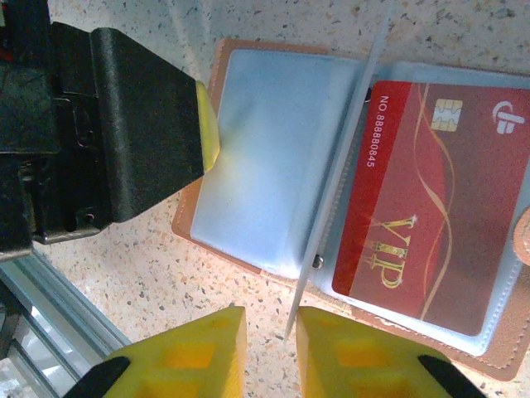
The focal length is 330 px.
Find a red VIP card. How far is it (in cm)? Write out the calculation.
Location: (431, 207)
Edges: (409, 316), (458, 87)
Apparent span = sqrt((458 - 409)**2 + (316 - 87)**2) = 234 px
Real span ~ 8.6 cm
Depth = focal length * real span / apparent span = 330 * 8.6 / 234 = 12.1 cm
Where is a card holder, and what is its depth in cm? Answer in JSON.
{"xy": [273, 174], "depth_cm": 14.6}
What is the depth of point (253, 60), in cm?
15.4
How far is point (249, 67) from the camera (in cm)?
15.4
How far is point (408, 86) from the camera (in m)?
0.121
